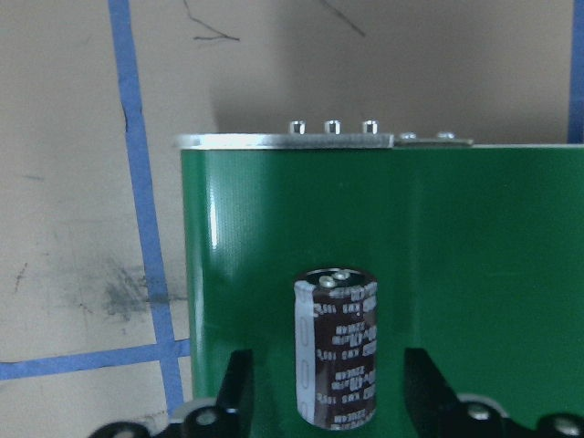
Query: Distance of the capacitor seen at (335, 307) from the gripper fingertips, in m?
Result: It's 0.037 m.
